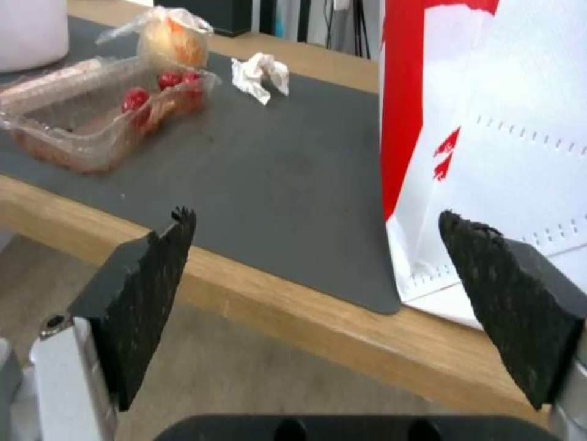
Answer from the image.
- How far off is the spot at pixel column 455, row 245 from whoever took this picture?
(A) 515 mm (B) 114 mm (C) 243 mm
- B
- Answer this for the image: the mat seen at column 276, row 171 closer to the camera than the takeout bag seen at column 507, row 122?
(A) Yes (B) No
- B
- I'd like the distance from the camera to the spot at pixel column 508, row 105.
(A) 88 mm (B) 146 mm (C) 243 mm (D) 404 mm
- B
